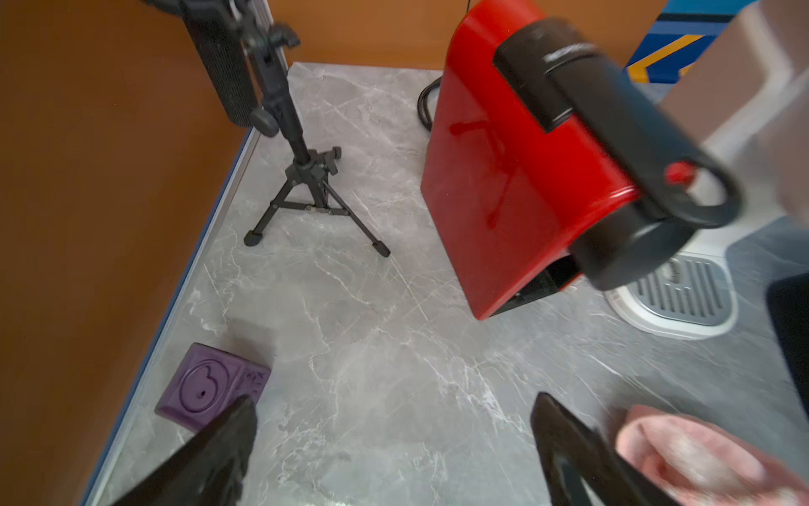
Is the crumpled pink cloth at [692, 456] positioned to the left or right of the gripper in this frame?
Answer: right
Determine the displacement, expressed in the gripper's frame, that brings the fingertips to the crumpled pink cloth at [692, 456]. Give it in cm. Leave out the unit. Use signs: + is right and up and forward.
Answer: (25.8, -17.4, 8.1)
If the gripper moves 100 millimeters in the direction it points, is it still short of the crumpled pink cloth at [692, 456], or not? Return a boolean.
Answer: False
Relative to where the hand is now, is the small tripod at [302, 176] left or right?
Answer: left
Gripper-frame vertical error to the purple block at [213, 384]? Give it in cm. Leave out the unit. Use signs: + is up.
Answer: -10.6
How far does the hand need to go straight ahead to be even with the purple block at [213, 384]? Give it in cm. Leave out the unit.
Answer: 9.5
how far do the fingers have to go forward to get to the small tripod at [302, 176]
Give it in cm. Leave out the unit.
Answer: 22.6
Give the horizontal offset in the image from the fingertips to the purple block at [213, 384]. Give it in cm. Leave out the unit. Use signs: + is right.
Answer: -14.6
